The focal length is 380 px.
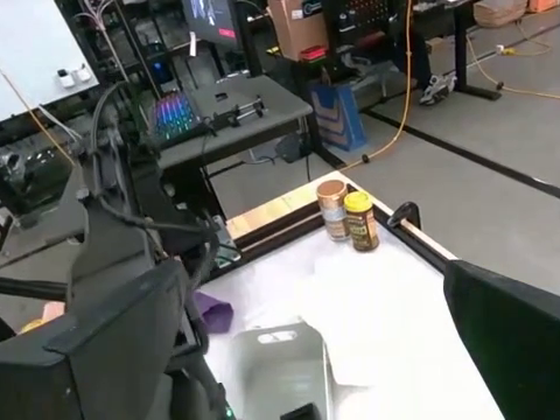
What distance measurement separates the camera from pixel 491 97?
3036 mm

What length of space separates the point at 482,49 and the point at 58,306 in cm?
449.2

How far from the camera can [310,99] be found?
2.848 metres

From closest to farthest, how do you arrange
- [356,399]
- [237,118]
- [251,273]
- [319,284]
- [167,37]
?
1. [356,399]
2. [319,284]
3. [251,273]
4. [237,118]
5. [167,37]

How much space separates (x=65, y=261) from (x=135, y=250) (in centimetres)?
259.3

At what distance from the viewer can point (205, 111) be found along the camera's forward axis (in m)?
1.208

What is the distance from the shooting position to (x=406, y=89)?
126.81 inches

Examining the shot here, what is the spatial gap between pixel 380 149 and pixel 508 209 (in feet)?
3.480

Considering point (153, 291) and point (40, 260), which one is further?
point (40, 260)

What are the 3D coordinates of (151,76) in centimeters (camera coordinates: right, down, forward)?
(-116.4, -120.6, 342.1)

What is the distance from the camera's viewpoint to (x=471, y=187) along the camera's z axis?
2.190 metres

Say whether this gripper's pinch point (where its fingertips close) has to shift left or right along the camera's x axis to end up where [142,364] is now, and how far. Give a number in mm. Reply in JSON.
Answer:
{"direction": "left", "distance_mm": 41}

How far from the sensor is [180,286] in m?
0.104

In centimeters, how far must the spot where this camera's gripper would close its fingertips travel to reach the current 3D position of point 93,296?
18.7

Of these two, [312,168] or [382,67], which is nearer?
[312,168]

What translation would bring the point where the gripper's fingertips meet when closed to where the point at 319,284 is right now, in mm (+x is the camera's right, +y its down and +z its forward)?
(53, 104, 518)

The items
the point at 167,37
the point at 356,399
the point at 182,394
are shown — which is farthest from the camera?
the point at 167,37

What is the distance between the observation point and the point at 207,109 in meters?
1.232

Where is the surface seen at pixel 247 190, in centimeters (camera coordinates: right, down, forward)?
(-23.5, -14.1, 279.4)

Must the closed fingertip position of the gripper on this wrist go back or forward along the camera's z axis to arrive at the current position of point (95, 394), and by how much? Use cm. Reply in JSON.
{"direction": "back", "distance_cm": 4.3}

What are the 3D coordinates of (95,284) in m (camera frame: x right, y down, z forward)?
(-0.121, 0.049, 0.248)

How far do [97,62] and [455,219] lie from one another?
2901mm

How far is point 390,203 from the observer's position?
2268mm

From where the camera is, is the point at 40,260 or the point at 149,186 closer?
the point at 149,186

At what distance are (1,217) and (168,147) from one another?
9.446ft

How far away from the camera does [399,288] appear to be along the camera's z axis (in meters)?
0.610

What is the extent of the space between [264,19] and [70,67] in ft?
4.995
